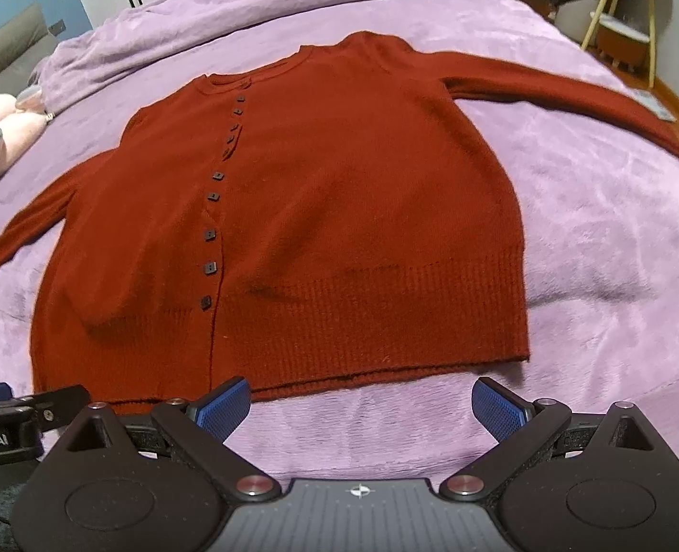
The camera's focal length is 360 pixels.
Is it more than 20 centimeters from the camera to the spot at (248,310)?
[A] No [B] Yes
[B]
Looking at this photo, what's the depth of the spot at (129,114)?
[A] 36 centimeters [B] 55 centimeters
[B]
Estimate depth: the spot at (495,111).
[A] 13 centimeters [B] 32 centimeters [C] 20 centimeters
[B]
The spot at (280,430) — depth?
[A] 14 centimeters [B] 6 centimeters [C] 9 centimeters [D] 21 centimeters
[D]
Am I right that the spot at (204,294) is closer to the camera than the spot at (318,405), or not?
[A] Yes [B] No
[B]
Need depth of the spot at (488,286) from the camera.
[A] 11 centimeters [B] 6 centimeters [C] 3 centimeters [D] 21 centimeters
[D]
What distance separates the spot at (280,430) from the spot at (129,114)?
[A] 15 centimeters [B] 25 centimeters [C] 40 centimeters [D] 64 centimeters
[D]
